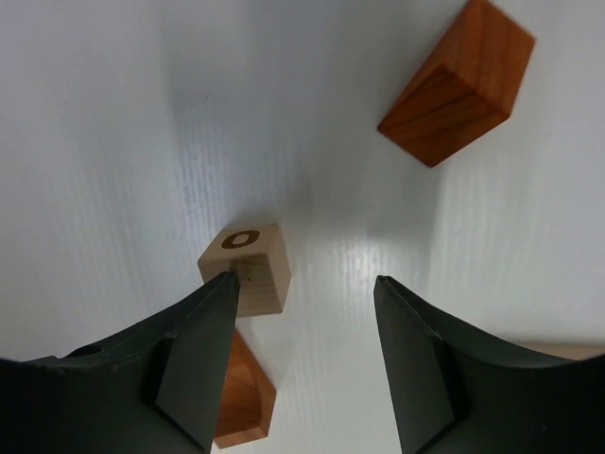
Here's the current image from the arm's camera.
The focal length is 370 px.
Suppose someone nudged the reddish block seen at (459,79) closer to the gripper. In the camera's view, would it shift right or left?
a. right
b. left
b.
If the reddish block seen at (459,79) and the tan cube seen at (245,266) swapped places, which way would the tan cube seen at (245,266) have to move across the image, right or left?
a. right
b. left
a.
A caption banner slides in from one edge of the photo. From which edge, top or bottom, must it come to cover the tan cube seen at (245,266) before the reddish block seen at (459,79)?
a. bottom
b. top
a.
